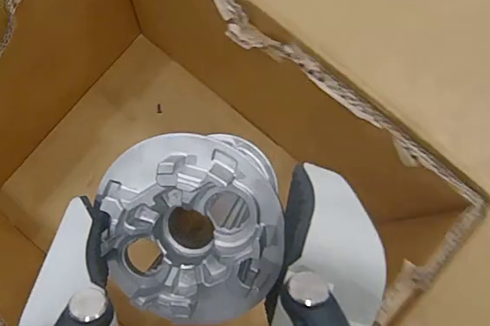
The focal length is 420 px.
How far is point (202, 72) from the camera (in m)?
0.364
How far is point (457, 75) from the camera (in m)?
0.233
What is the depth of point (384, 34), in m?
0.238
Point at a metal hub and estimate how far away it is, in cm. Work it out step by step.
Position in the image: (205, 198)
Endpoints: (190, 133), (190, 322)
Apparent span = 322 - 133 = 189 px
Physical span ≈ 5.6 cm
Distance from the camera = focal length * physical span / apparent span = 420 * 5.6 / 189 = 12.4 cm
